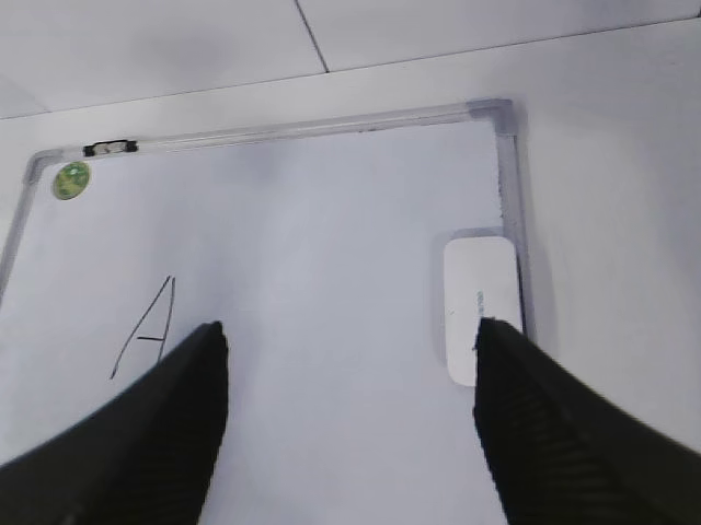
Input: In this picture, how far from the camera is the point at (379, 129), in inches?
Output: 23.7 in
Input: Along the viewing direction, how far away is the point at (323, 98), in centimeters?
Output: 64.5 cm
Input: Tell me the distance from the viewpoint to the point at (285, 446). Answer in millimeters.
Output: 485 mm
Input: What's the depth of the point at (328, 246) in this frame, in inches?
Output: 21.9 in
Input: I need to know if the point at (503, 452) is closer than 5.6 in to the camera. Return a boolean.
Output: true
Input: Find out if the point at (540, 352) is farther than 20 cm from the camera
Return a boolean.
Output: false
